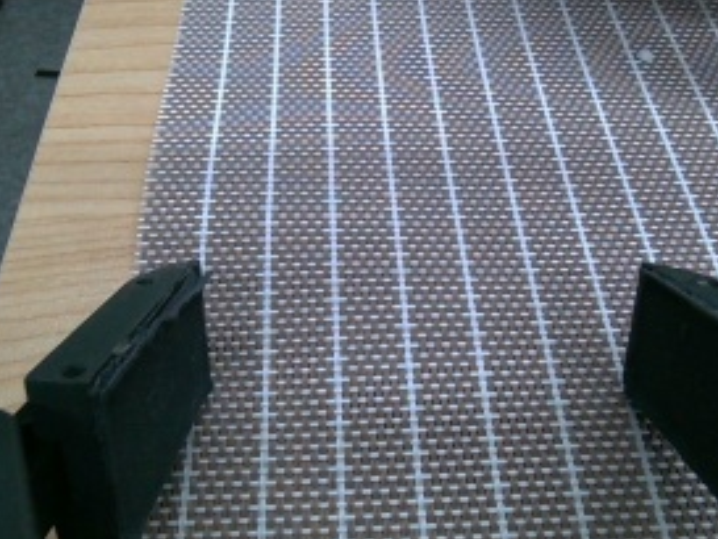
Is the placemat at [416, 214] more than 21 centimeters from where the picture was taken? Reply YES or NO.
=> NO
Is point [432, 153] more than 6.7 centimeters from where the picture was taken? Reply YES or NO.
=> YES
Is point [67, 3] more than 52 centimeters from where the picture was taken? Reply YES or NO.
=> YES
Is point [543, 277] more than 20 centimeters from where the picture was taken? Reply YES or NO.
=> NO
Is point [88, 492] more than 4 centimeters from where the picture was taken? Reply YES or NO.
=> YES
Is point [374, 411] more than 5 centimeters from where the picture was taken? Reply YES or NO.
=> YES
